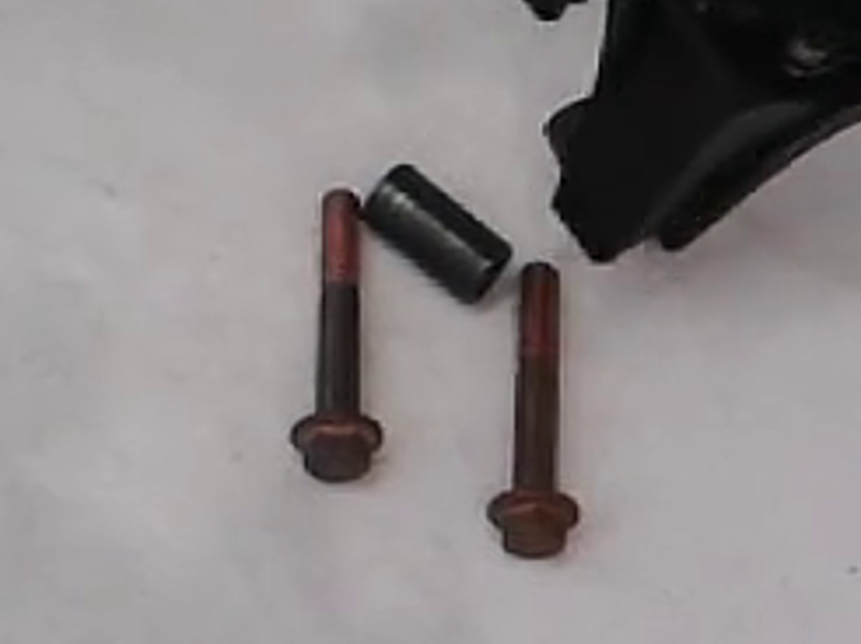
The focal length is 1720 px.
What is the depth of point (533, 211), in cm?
41.3
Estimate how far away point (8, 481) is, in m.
0.359
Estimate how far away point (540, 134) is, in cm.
42.3
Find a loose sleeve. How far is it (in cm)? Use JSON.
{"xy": [439, 232], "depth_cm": 38.7}
